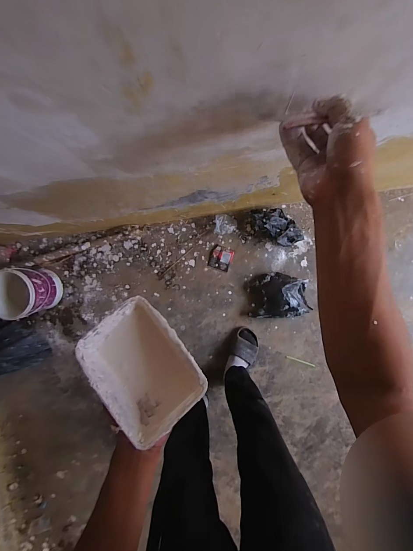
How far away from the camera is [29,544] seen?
116.3cm

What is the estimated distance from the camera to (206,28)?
0.213 metres

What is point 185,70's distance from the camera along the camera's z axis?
0.256m

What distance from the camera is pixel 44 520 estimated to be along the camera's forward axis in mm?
1165

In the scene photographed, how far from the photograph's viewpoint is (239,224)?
3.466ft

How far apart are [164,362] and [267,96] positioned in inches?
14.95

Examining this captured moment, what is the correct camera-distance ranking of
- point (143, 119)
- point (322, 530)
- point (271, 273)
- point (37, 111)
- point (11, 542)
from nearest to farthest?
1. point (37, 111)
2. point (143, 119)
3. point (322, 530)
4. point (271, 273)
5. point (11, 542)

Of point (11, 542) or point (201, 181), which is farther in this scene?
point (11, 542)

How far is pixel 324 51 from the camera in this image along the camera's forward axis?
0.825 feet

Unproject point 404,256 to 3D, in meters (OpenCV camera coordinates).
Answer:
(0.799, -0.075, 1.026)

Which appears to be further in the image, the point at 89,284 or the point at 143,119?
the point at 89,284

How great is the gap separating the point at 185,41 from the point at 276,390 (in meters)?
1.158

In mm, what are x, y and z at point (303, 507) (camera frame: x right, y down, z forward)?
(187, 444, 489)

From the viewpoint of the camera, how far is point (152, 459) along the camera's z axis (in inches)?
14.49

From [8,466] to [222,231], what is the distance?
4.385ft

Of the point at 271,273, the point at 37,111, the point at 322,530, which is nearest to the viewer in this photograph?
the point at 37,111

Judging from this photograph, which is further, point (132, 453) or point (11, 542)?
point (11, 542)

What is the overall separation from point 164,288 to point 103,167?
0.682 metres

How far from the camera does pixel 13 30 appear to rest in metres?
0.198

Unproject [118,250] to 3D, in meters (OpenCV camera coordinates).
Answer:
(-0.361, -0.104, 1.109)

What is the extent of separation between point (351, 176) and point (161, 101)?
22.0 centimetres

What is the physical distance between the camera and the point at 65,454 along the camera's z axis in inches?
46.58

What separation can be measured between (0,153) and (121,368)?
34.8 cm
